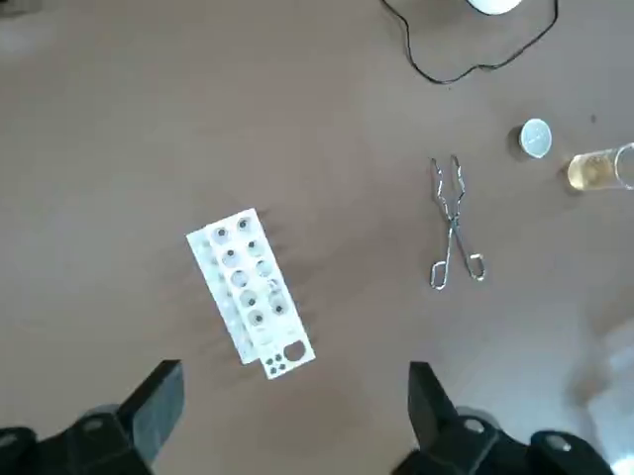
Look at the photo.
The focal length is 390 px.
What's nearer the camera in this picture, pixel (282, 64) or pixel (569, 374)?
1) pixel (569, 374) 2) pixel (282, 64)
2
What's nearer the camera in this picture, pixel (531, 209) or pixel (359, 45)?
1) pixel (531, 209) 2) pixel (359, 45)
2
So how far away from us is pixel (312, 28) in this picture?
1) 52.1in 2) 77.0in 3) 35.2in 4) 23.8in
4
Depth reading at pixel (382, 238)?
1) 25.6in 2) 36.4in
1
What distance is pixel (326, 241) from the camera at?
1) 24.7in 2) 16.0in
1
